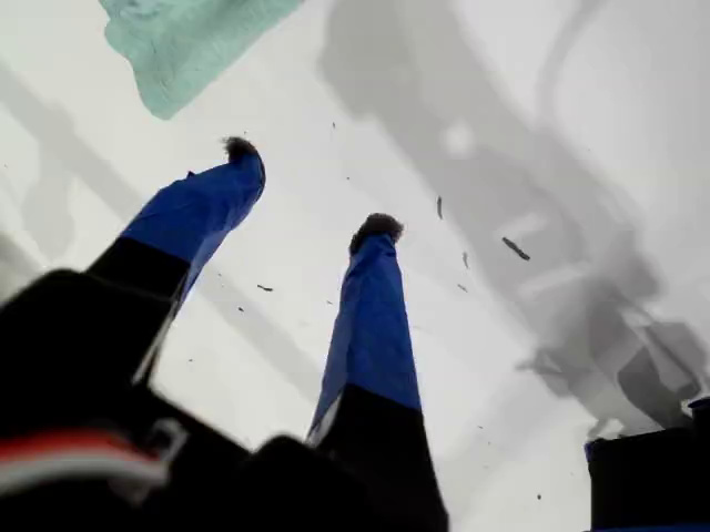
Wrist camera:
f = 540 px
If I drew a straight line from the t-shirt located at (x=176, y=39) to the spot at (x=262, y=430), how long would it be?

10.9 inches

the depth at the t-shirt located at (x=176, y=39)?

10.6 inches

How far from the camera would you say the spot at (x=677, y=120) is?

7.7 inches

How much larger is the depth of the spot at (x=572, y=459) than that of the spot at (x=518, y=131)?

3.0 inches

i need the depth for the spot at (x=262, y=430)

16.2 inches

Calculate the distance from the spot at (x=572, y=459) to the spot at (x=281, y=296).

7.4 inches

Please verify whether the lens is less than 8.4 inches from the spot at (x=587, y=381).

No

